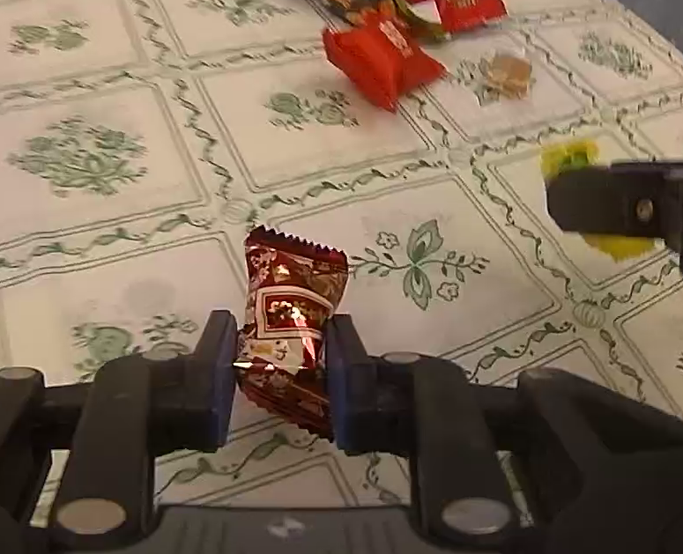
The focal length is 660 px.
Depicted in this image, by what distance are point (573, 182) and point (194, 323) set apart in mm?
124

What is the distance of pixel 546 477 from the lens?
0.273 feet

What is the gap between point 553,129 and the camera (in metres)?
0.301

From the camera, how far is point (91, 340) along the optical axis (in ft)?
0.635

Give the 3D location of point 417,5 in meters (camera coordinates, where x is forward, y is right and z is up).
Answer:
(0.307, 0.040, 0.134)

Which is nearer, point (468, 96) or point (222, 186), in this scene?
point (222, 186)

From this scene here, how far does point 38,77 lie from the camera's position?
0.851 feet

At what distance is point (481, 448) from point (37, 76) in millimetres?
259

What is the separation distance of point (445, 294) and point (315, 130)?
0.091 metres

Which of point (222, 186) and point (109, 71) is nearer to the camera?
point (222, 186)

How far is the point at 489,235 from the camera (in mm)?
251

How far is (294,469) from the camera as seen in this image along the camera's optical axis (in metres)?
0.183

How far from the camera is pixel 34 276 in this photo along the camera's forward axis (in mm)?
202

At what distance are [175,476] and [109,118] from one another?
0.152 metres

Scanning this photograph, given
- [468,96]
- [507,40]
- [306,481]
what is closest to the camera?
[306,481]

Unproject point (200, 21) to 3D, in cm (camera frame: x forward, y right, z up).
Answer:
(30.4, -7.0, 12.6)

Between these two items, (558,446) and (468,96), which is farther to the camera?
(468,96)

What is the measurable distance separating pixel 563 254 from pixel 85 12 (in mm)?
252

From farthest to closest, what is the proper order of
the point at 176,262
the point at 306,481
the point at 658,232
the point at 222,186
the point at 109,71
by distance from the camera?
the point at 109,71, the point at 222,186, the point at 176,262, the point at 306,481, the point at 658,232

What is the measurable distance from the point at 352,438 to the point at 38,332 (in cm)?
13.1

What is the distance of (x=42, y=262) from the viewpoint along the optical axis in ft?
0.675

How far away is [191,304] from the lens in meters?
0.209

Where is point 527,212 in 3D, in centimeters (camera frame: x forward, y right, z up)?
(26.3, 7.7, 2.5)
